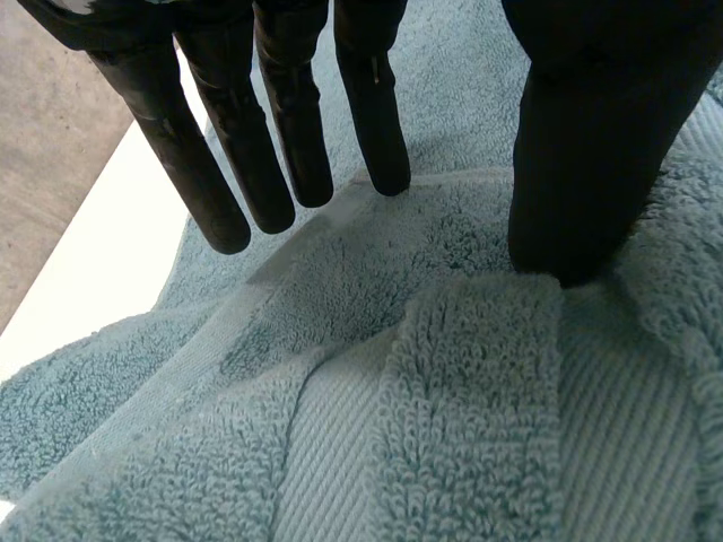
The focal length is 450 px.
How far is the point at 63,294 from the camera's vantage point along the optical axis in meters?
0.426

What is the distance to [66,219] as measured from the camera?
526mm

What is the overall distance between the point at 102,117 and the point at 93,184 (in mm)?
90

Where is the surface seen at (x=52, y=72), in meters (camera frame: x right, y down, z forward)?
(-0.371, -0.242, 0.526)

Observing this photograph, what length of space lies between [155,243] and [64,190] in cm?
24.8

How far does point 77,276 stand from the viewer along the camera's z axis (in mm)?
431

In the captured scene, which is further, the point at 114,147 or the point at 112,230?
the point at 114,147

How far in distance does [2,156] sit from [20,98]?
7.2cm

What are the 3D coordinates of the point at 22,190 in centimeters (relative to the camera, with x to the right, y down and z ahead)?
(-38.4, -9.5, 49.5)

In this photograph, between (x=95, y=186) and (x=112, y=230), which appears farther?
(x=95, y=186)

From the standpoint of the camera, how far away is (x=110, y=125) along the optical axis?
573mm

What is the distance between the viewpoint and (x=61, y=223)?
0.523 m

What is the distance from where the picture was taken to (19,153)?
0.496 metres

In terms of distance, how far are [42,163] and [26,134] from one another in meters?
0.033

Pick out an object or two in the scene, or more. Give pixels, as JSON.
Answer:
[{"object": "towel", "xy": [453, 395]}]

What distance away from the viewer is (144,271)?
36.0cm

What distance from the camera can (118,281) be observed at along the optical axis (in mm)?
374
